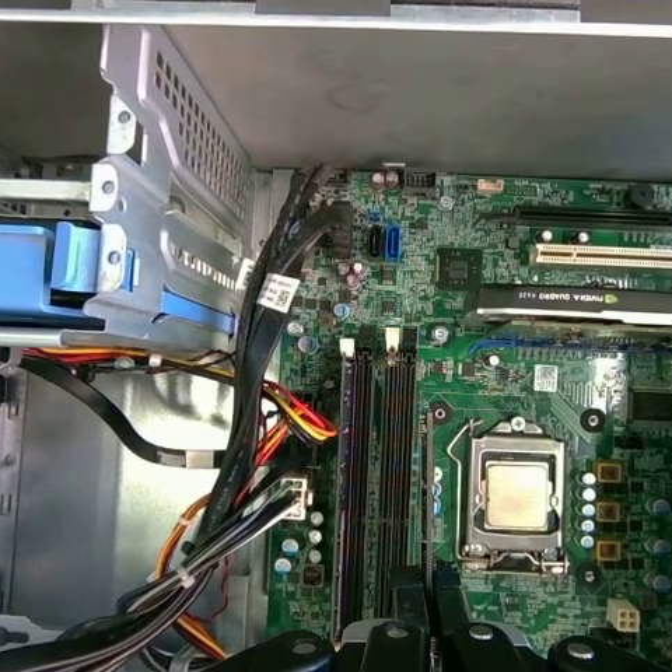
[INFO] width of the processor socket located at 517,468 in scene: 0.046 meters.
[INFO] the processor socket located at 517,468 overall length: 0.066 meters.
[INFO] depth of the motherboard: 0.272 meters.
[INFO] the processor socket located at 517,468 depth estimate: 0.263 meters.
